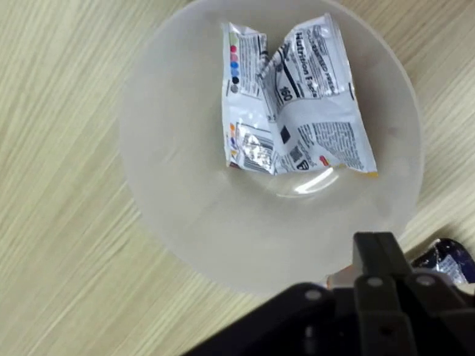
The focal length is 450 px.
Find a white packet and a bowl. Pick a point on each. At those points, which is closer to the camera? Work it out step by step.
White packet: pixel (321, 141), depth ≈ 33.3 cm
Bowl: pixel (258, 227), depth ≈ 37.8 cm
Compare the depths: 33.3 < 37.8
Closer: white packet
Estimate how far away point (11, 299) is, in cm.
49.5
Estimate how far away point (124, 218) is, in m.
0.425
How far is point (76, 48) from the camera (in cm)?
37.7
